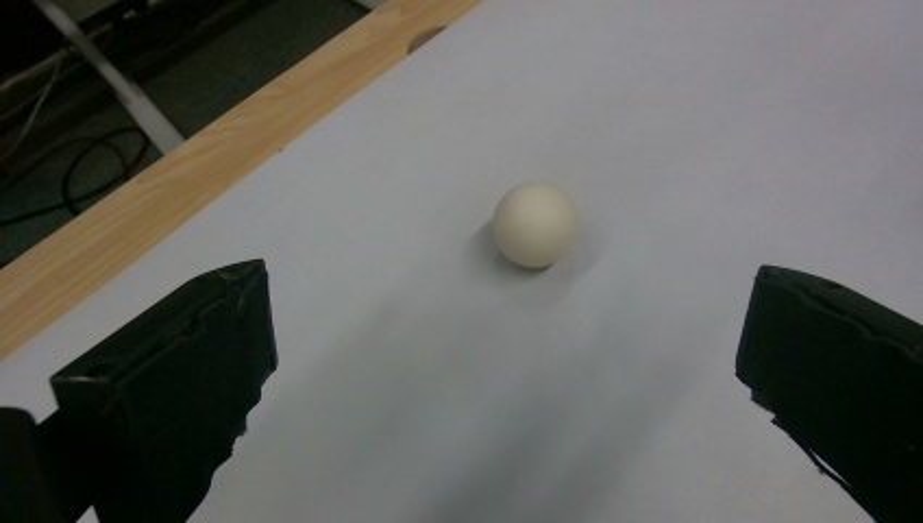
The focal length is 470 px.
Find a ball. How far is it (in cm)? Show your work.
Location: (532, 225)
Edge pixels: (503, 258), (567, 195)
Size in pixels = √((567 - 503)² + (258 - 195)²) = 90 px
Actual size ≈ 4.1 cm
Distance from the camera = focal length · actual size / size in pixels = 470 · 4.1 / 90 = 21.4 cm
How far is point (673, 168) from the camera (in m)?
0.254
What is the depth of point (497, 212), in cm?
21.9
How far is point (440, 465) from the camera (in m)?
0.195
